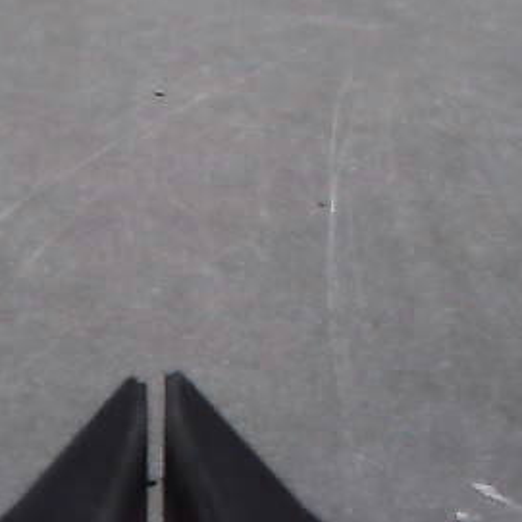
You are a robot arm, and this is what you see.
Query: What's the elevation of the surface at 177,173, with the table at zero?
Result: 0.0 centimeters.
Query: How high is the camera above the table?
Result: 20.5 centimeters.
